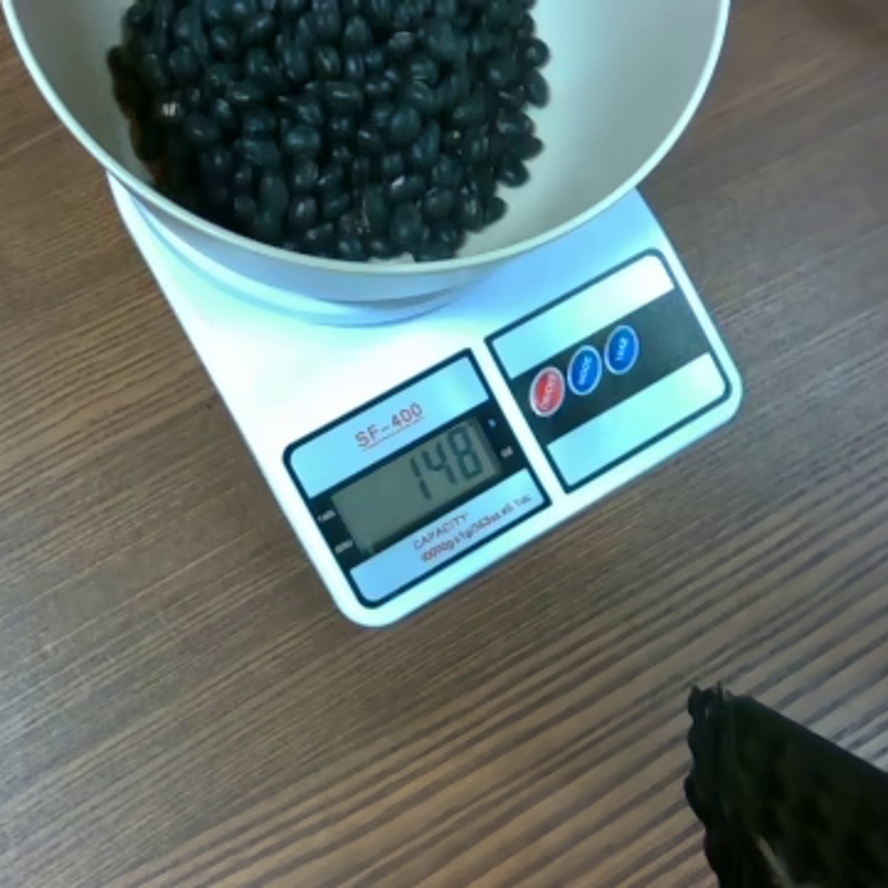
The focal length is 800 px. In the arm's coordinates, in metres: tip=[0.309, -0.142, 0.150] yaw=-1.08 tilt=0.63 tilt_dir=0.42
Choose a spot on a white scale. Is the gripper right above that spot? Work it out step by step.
White scale: at (494, 469)
Going straight down, the gripper lands at: (304, 637)
Gap right in the image ≈ 0.057 m
Gap up in the image ≈ 0.052 m
Image right, in the arm's axes = (cos(yaw), sin(yaw)) = (cos(-1.08), sin(-1.08)) = (0.471, -0.882)
Image up, in the arm's axes = (-sin(yaw), cos(yaw)) = (0.882, 0.471)
Move = gap right * image right + gap up * image up = 0.057 * (0.471, -0.882) + 0.052 * (0.882, 0.471) = (0.073, -0.026) m
Target = tip + move = (0.309, -0.142) + (0.073, -0.026) = (0.382, -0.168) m
Distance to move = sqrt(0.073^2 + (-0.026)^2) = 0.077 m
Lined up (within 0.02 m)? 0.077 >= 0.02, so no
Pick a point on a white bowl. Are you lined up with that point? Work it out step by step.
White bowl: at (645, 136)
Going straight down, the gripper lands at: (304, 637)
Gap right in the image ≈ 0.076 m
Gap up in the image ≈ 0.121 m
Image right, in the arm's axes = (cos(yaw), sin(yaw)) = (cos(-1.08), sin(-1.08)) = (0.471, -0.882)
Image up, in the arm's axes = (-sin(yaw), cos(yaw)) = (0.882, 0.471)
Move = gap right * image right + gap up * image up = 0.076 * (0.471, -0.882) + 0.121 * (0.882, 0.471) = (0.143, -0.010) m
Target = tip + move = (0.309, -0.142) + (0.143, -0.010) = (0.452, -0.152) m
Distance to move = sqrt(0.143^2 + (-0.010)^2) = 0.143 m
Lined up (within 0.02 m)? 0.143 >= 0.02, so no
